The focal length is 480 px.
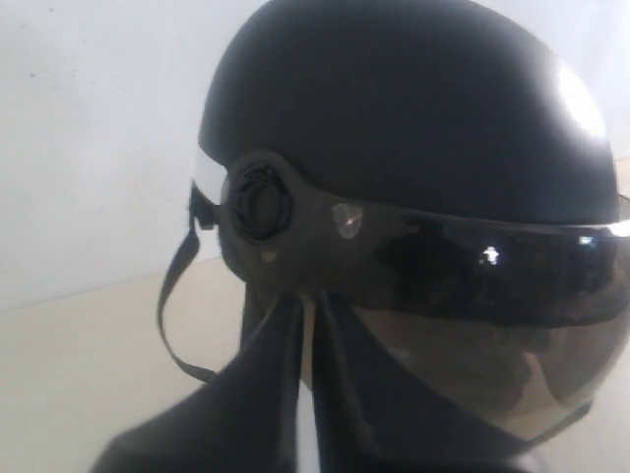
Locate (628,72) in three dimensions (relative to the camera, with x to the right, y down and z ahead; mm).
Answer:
(798, -359, 1239)

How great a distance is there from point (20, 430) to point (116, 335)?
0.15 meters

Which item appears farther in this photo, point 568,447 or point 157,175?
point 157,175

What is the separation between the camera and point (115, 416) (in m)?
0.48

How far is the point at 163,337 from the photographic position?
1.925 feet

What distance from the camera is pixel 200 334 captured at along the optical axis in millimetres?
598

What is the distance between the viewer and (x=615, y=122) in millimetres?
1315

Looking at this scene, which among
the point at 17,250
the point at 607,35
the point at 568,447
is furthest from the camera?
the point at 607,35

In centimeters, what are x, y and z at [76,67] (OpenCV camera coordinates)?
(-26.4, -16.3, 54.3)

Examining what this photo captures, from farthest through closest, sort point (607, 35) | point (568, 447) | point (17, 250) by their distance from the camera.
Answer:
point (607, 35)
point (17, 250)
point (568, 447)

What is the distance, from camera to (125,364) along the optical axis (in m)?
0.55

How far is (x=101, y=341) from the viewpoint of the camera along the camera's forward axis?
1.887ft

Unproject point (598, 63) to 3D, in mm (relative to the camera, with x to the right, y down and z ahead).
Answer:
(666, -352, 1146)

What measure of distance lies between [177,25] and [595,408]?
636 millimetres

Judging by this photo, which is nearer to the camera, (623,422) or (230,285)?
(623,422)

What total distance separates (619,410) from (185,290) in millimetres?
539

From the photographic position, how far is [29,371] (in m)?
0.53

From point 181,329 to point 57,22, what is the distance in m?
0.37

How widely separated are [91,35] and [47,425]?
0.40 metres

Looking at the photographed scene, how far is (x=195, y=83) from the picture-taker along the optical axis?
624 mm

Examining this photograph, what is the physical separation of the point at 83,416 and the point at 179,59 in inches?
16.20

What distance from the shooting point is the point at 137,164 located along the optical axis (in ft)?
2.04
